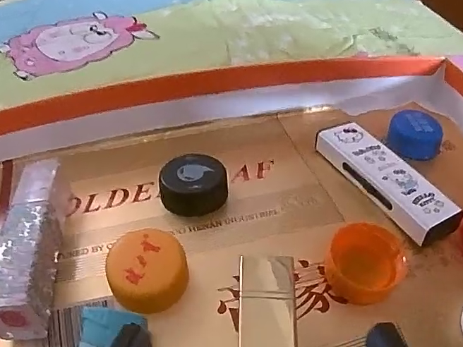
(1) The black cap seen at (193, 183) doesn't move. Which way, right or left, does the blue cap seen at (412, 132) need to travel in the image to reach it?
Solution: left
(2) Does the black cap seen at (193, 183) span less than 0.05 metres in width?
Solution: yes
